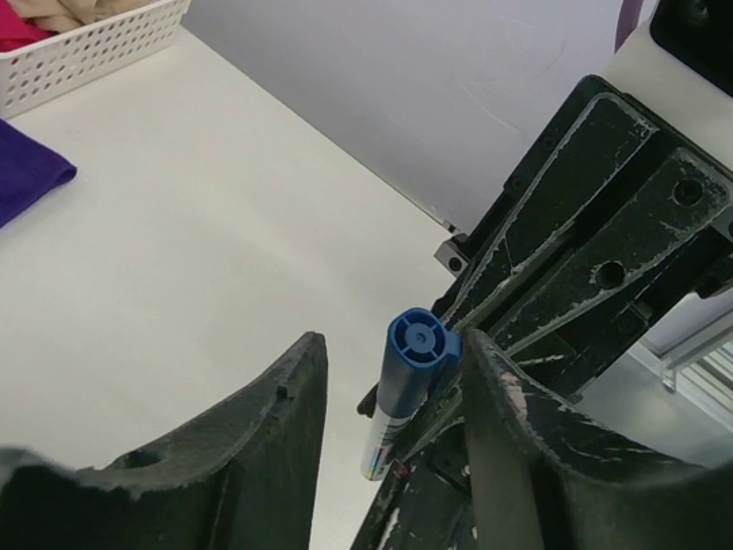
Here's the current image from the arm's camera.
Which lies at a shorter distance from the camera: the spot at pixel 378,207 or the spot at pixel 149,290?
The spot at pixel 149,290.
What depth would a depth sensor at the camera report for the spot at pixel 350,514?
~48.0 centimeters.
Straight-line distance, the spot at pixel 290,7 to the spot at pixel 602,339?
~71.2 centimeters.
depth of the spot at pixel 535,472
~6.4 centimeters.
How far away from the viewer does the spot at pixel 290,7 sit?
~77.3 centimeters.
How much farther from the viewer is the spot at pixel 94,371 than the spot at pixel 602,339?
~25.6 centimeters.
